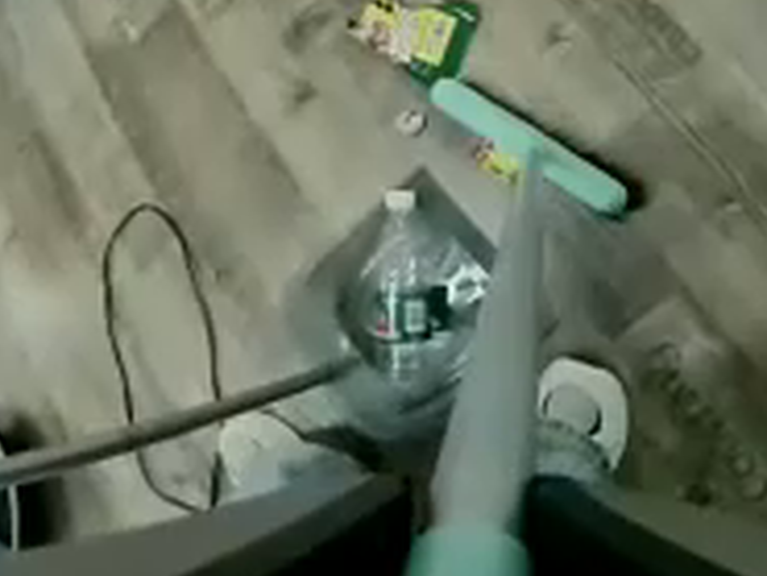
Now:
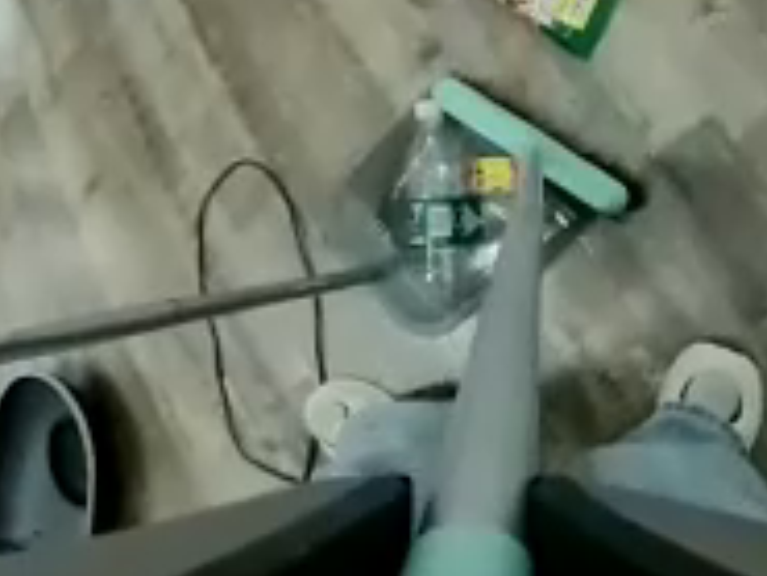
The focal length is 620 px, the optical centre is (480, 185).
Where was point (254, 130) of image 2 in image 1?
[152, 176]
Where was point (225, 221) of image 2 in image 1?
[128, 264]
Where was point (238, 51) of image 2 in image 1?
[136, 103]
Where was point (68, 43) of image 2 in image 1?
out of view
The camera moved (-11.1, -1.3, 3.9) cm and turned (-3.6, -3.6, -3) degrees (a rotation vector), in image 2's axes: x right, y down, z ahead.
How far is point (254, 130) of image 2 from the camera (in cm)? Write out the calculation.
Same point in image 1: (152, 176)
Lens distortion: too large to triangulate
Estimated depth ≈ 84.4 cm
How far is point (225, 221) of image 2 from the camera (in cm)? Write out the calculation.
Same point in image 1: (128, 264)
Lens distortion: too large to triangulate
Estimated depth ≈ 85.6 cm
